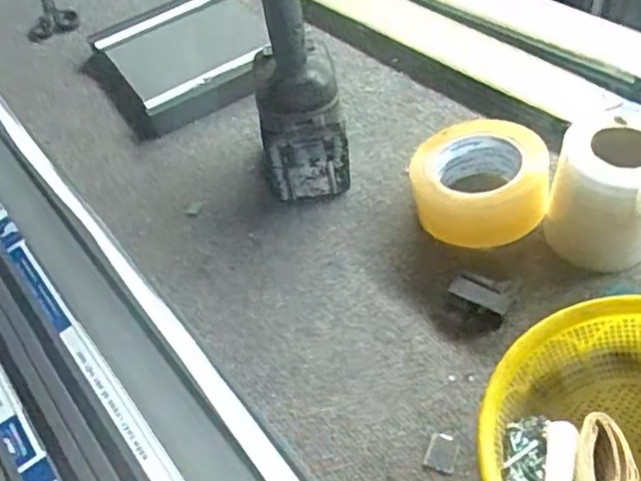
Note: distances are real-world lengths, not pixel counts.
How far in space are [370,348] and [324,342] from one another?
38 mm

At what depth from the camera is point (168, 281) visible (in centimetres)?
56.8

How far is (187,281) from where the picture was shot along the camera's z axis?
0.568 metres

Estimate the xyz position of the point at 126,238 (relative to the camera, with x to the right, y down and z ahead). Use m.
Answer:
(-0.186, -0.002, 0.602)

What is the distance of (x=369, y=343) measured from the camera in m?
0.509

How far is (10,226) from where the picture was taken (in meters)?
0.590

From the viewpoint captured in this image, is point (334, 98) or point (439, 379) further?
point (334, 98)

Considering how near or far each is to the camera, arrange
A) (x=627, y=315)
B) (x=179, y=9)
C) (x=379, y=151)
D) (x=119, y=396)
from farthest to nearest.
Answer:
(x=179, y=9) → (x=379, y=151) → (x=119, y=396) → (x=627, y=315)

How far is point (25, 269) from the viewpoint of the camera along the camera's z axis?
56.1 centimetres

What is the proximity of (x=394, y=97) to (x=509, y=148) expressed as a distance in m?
0.185

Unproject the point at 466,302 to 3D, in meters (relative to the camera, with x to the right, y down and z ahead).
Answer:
(0.119, 0.051, 0.511)

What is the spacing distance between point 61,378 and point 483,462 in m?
0.322

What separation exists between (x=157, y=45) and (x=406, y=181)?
0.383 m

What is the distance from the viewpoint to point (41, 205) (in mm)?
583

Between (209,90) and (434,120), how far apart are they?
0.857ft

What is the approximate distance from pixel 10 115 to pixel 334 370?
0.447 meters

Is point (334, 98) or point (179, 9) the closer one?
point (334, 98)

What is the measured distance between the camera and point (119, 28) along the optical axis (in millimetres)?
832

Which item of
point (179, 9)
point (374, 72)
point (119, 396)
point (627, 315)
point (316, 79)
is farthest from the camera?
point (179, 9)

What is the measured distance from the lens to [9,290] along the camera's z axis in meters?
0.554

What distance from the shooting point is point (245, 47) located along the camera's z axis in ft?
2.542

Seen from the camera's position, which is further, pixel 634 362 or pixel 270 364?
pixel 270 364

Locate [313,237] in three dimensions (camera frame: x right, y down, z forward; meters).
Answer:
(-0.007, -0.003, 0.587)
